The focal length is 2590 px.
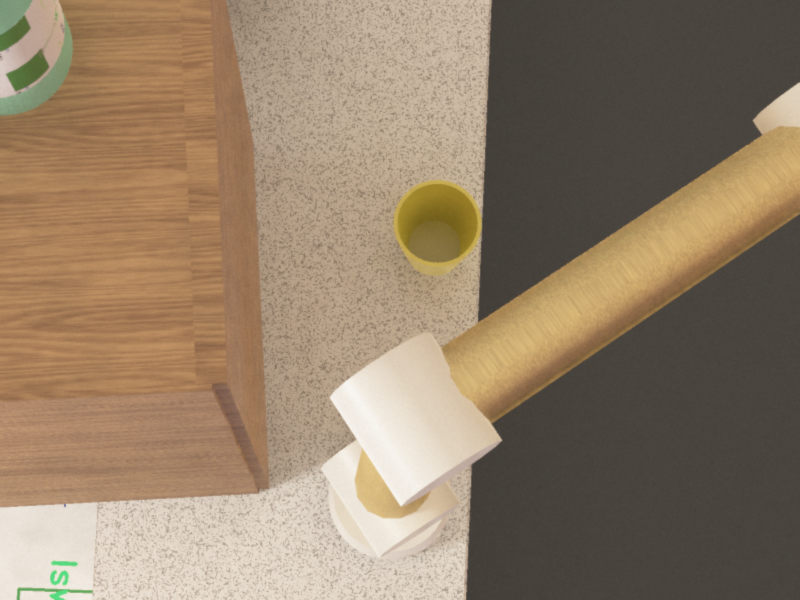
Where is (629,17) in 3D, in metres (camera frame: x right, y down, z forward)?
(0.249, -0.307, 2.810)

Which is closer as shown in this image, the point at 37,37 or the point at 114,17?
the point at 37,37

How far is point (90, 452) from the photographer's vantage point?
5.527 ft

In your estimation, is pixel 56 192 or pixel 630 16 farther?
pixel 630 16

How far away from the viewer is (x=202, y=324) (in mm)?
1423

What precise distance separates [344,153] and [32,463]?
466mm

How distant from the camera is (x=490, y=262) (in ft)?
9.067

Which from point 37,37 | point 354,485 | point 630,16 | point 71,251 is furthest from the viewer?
point 630,16

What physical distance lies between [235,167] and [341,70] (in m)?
0.422

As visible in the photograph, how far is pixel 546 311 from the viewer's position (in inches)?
62.73

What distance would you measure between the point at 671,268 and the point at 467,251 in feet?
1.203

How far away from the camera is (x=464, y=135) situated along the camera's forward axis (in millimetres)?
2087

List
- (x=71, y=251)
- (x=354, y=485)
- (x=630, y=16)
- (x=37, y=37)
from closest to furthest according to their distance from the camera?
(x=37, y=37) < (x=71, y=251) < (x=354, y=485) < (x=630, y=16)

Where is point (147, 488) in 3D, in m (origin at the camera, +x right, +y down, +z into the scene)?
(-0.190, 0.142, 1.945)

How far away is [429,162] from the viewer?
208.3 centimetres

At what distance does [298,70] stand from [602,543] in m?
0.817

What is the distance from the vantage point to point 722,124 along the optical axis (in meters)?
2.792

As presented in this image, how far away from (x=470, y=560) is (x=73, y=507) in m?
0.762

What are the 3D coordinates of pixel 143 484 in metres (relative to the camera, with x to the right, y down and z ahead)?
(-0.190, 0.136, 1.913)

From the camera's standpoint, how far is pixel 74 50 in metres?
1.448

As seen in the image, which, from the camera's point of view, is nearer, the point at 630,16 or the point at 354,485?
the point at 354,485

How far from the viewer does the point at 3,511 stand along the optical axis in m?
2.032

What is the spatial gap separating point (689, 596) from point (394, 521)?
0.883 metres
